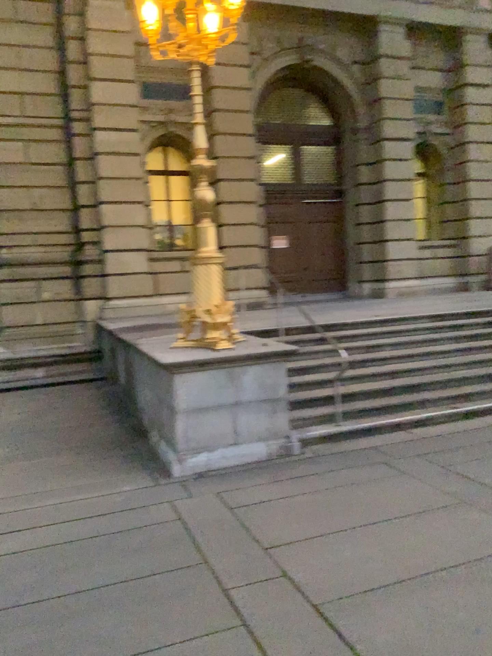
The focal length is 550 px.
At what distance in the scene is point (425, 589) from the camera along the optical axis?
309 centimetres

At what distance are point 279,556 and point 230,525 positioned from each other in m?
0.60

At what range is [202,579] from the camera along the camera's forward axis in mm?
3348

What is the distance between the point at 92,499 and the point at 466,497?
10.1ft

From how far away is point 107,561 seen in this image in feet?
11.9

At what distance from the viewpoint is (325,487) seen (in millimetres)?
4691

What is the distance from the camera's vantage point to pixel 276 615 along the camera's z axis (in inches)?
116

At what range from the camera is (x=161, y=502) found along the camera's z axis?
4570 mm

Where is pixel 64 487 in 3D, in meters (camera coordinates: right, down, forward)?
(-1.65, 1.51, 4.97)

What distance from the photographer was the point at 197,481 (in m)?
4.99

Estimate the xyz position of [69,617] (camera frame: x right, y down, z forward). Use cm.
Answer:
(-97, 164, 302)

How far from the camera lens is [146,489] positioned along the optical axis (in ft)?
16.0

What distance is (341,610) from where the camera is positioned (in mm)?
2953

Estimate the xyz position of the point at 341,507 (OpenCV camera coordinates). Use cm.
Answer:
(75, 146, 427)
